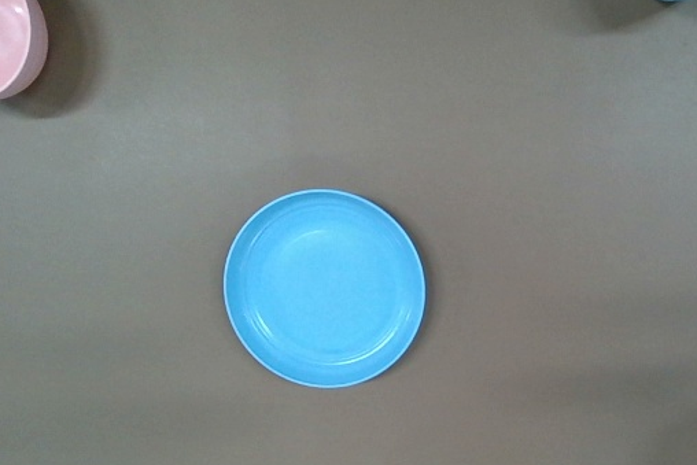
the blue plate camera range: 54.2 cm
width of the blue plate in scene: 20.2 cm
